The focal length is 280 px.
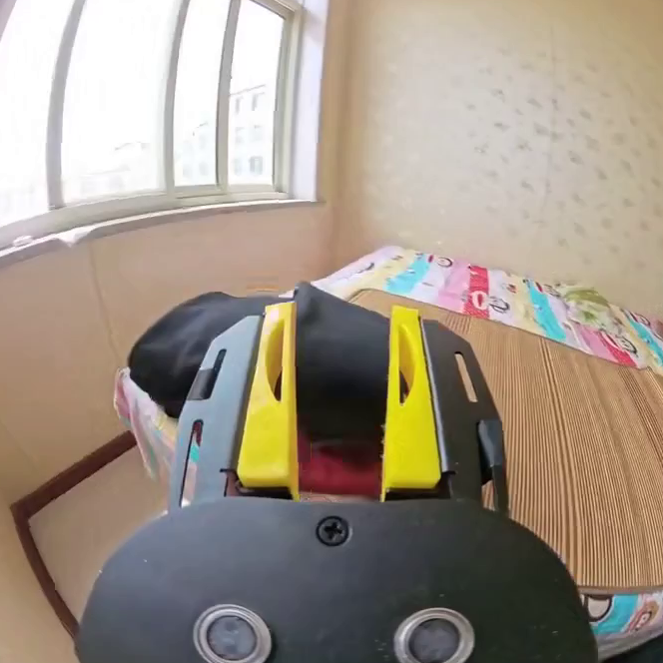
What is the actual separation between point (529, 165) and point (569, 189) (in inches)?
10.55

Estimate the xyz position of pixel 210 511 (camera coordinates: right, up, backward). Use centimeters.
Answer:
(-2.6, -3.9, -5.1)

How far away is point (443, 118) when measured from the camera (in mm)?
1287

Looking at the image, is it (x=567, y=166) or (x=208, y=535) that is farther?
(x=567, y=166)

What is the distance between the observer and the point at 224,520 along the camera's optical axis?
5.0 centimetres

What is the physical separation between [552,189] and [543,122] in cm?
39.2

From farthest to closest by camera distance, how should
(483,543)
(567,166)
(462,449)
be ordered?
(567,166), (462,449), (483,543)

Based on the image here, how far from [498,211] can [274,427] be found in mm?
1782

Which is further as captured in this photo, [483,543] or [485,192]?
[485,192]

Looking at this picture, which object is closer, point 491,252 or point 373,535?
point 373,535

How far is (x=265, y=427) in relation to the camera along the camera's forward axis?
0.244 feet

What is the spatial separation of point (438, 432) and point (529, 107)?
1.89 metres

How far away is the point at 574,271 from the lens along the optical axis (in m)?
1.25

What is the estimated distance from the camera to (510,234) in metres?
1.39

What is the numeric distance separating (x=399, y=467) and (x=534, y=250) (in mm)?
1800

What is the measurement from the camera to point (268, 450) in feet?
0.23

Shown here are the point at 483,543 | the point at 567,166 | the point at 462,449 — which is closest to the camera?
the point at 483,543

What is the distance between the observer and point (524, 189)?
4.063 ft

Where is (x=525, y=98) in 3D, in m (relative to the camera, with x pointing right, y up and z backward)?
(1.068, 1.279, -0.990)

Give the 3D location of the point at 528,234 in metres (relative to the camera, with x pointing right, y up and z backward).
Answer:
(1.138, 0.550, -1.329)

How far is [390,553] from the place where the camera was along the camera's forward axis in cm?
4.4

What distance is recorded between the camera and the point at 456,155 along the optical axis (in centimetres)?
135.8

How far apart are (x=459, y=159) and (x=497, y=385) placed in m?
1.38
